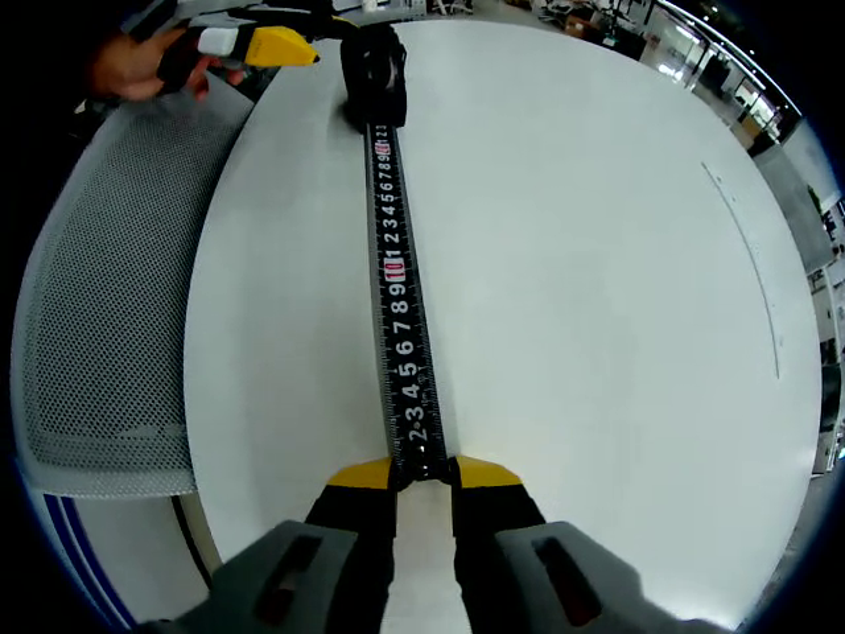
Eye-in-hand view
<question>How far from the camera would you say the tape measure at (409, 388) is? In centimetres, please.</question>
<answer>~11.8cm</answer>
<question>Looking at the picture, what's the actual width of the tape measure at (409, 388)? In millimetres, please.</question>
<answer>~23mm</answer>
